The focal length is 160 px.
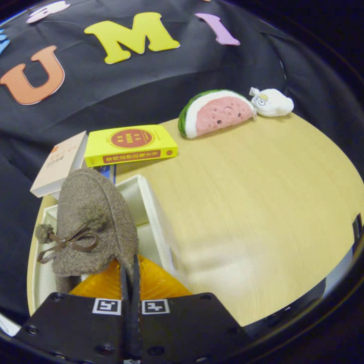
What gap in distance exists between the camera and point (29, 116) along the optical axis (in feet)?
1.440

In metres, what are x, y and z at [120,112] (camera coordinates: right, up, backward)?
(-0.260, 0.374, -0.645)

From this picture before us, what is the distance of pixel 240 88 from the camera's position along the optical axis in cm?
73.7

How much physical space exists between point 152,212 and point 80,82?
709 millimetres

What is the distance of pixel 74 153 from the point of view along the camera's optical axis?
0.414 metres

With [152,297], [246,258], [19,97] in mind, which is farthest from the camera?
[19,97]

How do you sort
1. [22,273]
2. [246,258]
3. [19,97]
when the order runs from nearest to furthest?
[246,258] → [19,97] → [22,273]

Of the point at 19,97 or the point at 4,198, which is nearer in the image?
the point at 19,97

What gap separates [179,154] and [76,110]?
1.722 ft

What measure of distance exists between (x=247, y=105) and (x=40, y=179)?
0.764 meters

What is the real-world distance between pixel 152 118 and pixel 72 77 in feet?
1.489

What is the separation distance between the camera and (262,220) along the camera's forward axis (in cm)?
32.2

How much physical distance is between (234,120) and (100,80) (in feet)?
1.863

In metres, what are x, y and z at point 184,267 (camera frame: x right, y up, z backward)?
(0.017, -0.189, -0.280)

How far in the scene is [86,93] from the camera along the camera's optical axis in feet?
1.688

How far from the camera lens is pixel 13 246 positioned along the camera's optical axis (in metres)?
0.416

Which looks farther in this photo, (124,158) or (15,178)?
(15,178)

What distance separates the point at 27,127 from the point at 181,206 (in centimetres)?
81.5

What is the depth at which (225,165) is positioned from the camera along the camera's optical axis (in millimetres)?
445

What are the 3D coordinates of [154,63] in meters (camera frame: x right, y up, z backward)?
(-0.067, 0.594, -0.523)

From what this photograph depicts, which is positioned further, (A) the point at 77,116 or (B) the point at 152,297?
(A) the point at 77,116

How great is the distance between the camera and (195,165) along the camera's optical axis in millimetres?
462

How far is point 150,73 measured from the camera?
55.6 cm
